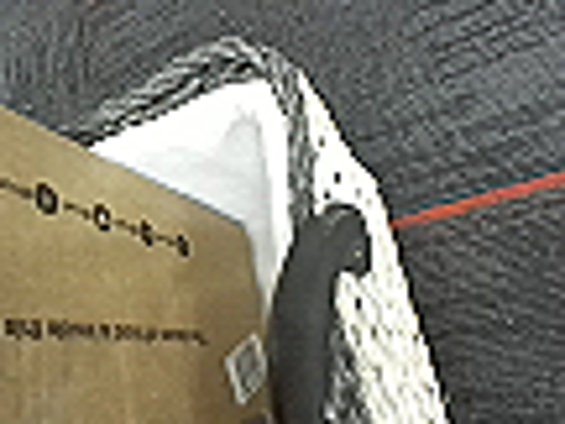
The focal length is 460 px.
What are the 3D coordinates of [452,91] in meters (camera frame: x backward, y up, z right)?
(-0.330, 0.081, 0.113)

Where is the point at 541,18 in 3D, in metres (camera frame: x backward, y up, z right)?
(-0.321, 0.124, 0.163)

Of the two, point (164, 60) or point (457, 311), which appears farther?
point (164, 60)

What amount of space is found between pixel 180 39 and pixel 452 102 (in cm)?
24.7

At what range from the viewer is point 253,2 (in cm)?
40.1

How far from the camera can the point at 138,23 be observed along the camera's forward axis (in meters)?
0.446

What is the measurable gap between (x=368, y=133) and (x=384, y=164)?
0.027 metres

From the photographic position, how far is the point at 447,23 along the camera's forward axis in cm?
34.0

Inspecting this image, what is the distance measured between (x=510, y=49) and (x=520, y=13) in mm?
25

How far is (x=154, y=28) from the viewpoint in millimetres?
438

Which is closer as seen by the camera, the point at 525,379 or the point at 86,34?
the point at 525,379

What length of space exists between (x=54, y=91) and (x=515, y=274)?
45.7 cm

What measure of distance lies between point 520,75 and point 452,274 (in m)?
0.134

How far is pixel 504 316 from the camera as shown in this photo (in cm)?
29.5

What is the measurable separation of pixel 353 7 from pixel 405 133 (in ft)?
0.368

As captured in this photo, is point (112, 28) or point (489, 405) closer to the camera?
point (489, 405)

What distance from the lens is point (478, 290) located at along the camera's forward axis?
0.991 feet

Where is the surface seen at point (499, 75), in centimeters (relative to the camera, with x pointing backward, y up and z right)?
(-32.2, 8.8, 13.9)

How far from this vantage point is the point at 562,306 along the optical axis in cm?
28.7

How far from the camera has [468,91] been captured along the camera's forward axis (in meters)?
0.327

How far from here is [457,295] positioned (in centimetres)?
30.5
